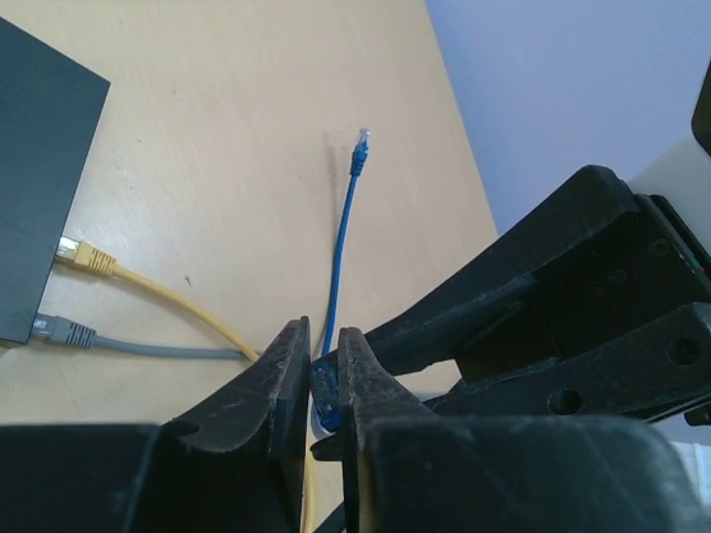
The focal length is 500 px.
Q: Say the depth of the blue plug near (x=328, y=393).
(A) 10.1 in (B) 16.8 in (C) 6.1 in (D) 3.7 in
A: C
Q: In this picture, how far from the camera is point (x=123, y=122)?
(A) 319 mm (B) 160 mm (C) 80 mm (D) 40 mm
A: A
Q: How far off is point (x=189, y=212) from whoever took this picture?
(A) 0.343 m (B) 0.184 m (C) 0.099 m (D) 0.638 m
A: A
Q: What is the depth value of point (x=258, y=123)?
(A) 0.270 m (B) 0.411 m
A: B
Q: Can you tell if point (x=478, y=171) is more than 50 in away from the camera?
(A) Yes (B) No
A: B
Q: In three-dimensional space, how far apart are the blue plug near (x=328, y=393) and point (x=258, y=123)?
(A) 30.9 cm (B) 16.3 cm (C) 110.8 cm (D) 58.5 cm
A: A
